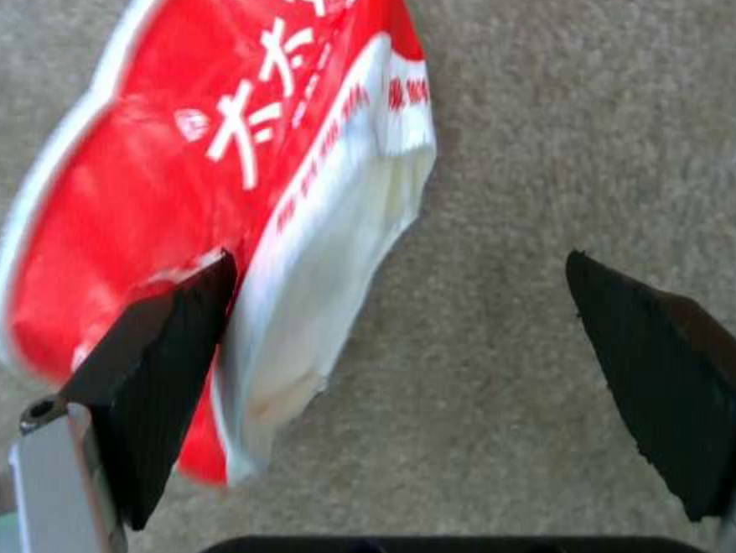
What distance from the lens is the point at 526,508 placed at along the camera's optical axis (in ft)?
0.493

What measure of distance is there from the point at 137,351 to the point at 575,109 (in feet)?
0.529

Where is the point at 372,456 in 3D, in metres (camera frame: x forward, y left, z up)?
(0.164, -0.002, -0.054)

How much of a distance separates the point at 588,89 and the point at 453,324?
3.45 inches

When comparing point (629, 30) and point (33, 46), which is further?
point (33, 46)

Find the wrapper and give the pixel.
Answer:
[220, 161]

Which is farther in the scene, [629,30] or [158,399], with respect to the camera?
[629,30]

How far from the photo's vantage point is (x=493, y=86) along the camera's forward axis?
16.5cm

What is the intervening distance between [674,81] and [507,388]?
0.360ft

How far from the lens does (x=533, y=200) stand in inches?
6.26

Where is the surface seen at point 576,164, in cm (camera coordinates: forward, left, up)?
(15.7, -8.1, 3.3)

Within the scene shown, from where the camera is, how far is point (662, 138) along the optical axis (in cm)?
15.3

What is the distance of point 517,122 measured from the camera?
162 millimetres

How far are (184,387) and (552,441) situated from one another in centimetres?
12.8

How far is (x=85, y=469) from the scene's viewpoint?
64 mm

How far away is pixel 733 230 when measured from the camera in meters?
0.146

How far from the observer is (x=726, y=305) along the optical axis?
0.144m
